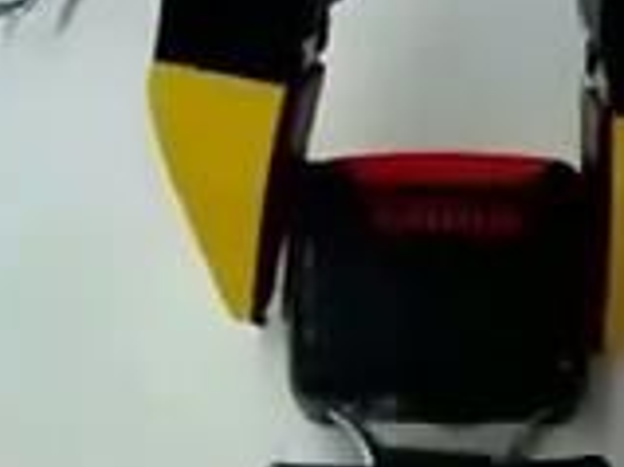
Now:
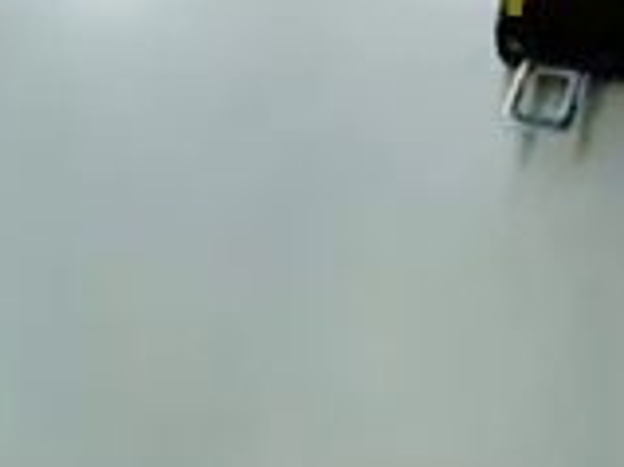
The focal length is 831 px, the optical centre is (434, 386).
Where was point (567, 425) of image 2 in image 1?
[0, 322]
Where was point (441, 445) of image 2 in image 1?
out of view
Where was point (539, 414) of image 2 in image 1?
out of view
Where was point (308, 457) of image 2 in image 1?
out of view
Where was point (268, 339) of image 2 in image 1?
out of view
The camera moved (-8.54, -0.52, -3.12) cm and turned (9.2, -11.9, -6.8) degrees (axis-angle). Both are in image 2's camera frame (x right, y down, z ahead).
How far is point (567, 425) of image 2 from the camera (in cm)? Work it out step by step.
In image 1: (0, 322)
Lens distortion: too large to triangulate
Estimated depth ~ 19.7 cm
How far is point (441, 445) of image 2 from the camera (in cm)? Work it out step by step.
In image 1: out of view, so can't triangulate
Estimated depth ~ 19.8 cm
